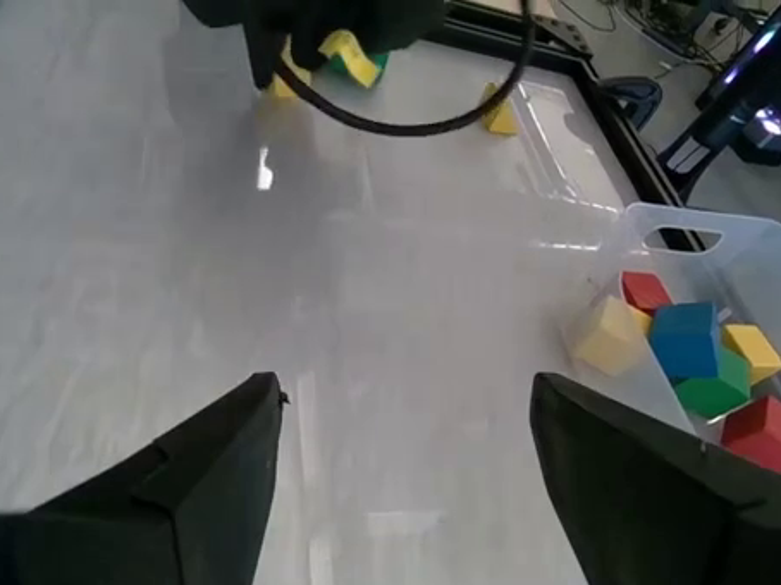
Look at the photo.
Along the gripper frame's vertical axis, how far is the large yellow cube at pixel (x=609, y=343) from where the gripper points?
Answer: 74 millimeters down
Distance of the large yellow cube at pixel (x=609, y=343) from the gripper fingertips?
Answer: 251 millimeters
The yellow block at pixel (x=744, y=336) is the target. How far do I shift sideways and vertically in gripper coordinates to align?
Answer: 234 millimeters to the right, 80 millimeters down
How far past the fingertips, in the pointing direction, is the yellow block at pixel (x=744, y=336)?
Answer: 220 millimeters
